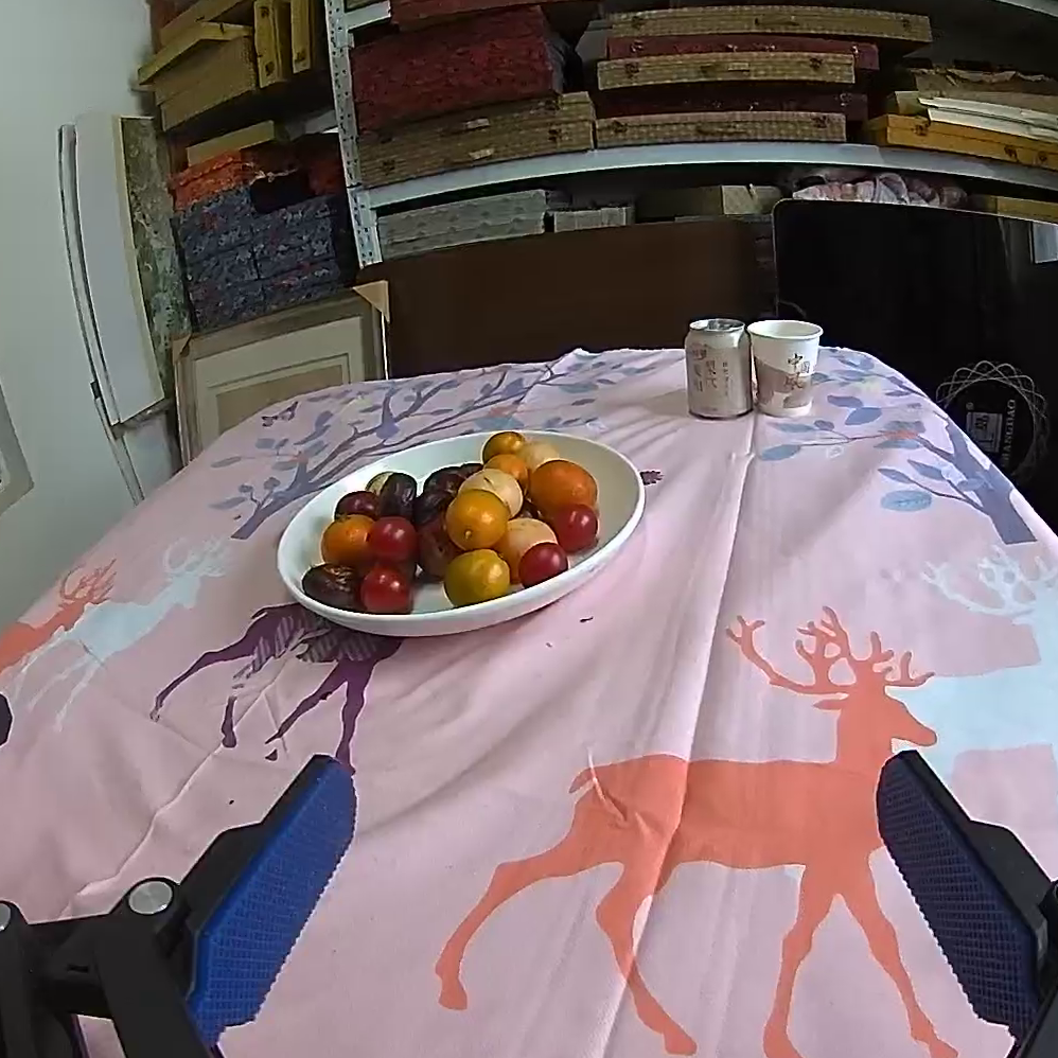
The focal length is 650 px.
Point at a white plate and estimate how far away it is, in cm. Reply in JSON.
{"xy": [616, 478], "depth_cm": 46.7}
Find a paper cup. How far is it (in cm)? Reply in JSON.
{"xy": [787, 349], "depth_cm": 56.7}
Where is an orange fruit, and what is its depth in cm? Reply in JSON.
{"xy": [558, 482], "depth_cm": 43.4}
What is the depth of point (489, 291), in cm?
133.0
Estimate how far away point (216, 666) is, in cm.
36.6
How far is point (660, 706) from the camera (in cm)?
30.6
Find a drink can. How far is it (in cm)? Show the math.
Location: (717, 344)
Endpoints: (685, 369), (750, 367)
Size in pixels = sqrt((750 - 685)^2 + (369 - 367)^2) = 65 px
Real size ≈ 6.3 cm
Depth = focal length * real size / size in pixels = 650 * 6.3 / 65 = 63.0 cm
